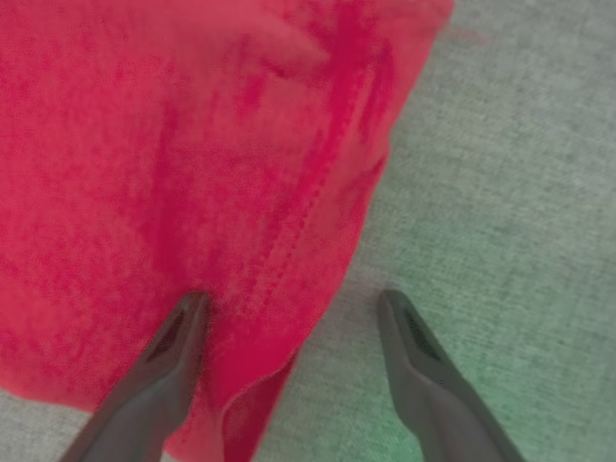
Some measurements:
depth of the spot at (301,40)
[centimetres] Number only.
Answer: 8.4
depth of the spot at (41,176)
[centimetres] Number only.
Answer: 8.7
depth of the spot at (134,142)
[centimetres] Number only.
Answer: 8.6
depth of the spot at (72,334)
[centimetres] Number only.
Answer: 9.0
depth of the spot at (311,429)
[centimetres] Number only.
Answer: 10.2
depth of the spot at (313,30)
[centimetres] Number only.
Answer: 8.5
